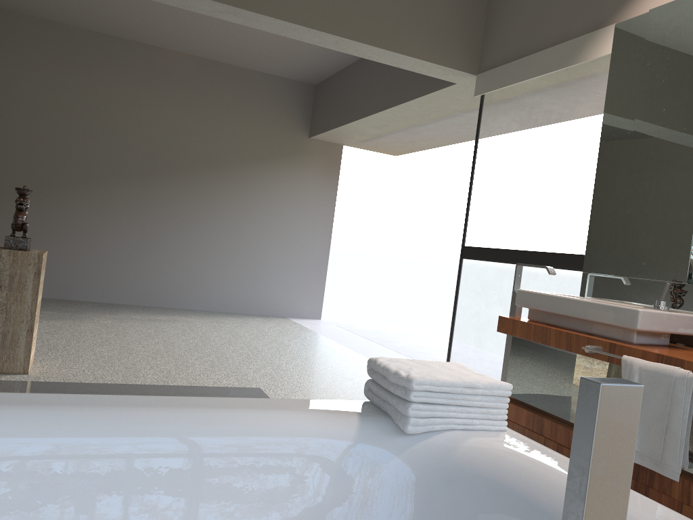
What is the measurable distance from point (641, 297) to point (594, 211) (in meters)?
0.55

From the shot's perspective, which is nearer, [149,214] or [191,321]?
[191,321]

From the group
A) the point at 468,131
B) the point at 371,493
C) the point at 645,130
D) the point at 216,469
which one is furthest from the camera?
the point at 468,131

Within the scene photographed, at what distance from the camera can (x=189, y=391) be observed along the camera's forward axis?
3.53 meters

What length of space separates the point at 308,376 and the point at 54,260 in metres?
3.81

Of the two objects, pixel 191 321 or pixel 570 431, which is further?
pixel 191 321

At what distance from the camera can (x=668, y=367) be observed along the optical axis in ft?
6.79

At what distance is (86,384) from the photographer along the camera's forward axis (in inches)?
133

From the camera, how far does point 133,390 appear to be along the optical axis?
3.39 metres

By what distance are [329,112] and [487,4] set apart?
3.01 m

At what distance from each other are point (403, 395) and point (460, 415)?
6.4 inches

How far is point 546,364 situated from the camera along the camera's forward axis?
2782 mm

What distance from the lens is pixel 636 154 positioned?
2.94 m

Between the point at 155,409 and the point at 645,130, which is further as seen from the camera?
the point at 645,130

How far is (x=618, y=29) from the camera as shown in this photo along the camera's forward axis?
10.4 feet

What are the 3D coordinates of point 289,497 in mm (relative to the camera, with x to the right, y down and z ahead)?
(-135, 585, 1439)

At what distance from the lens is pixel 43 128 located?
651cm

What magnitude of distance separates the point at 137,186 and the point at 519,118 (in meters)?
6.08

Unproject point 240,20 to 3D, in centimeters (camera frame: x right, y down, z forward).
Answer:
(-68, -150, 385)

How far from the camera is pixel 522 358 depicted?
9.62 ft

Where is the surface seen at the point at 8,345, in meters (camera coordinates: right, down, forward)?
(-1.91, 0.52, 3.39)

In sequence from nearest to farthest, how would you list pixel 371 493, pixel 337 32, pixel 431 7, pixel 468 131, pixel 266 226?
pixel 371 493, pixel 337 32, pixel 431 7, pixel 468 131, pixel 266 226

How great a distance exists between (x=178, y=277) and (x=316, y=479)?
601cm
